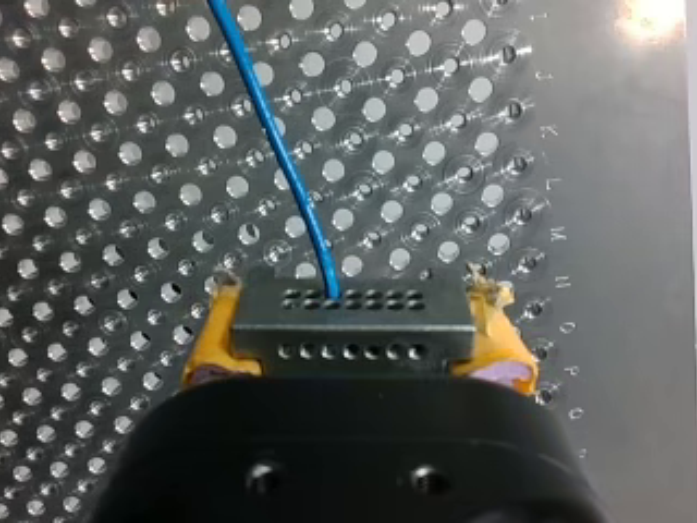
Question: Compute the depth of the spot at <639, 349> in camera coordinates.
Answer: 27.2 centimetres.

Question: What's the range from the camera to the spot at <613, 467>?
Answer: 29.0 centimetres.

Question: Please report the distance between the lens and the spot at <358, 107>.
Answer: 25.5 centimetres.

Question: Estimate the camera's range to the spot at <549, 371>.
Answer: 27.8 centimetres.

Question: Depth to the spot at <682, 123>, please.
Answer: 24.6 centimetres.

Question: How far is the spot at <563, 247> from me, looking through this camera?
Answer: 26.2 centimetres.

Question: Compute the depth of the spot at <443, 83> in camera coordinates.
Answer: 24.9 centimetres.

Question: Checking: how far is the spot at <443, 83> from the spot at <682, 123>?
Answer: 9.0 centimetres.

